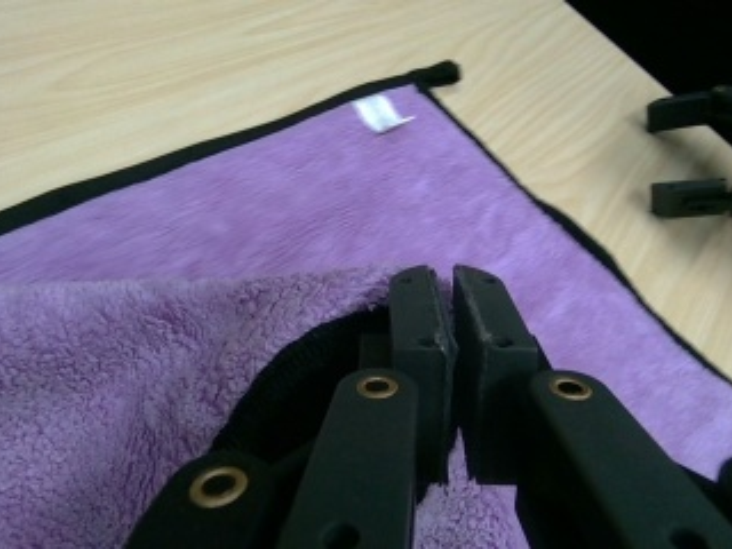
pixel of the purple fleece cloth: x=257, y=216
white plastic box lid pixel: White plastic box lid not found
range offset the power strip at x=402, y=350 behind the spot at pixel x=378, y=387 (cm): No power strip visible
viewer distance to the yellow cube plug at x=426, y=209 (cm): Yellow cube plug not found
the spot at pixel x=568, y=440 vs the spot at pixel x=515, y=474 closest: spot at pixel x=568, y=440
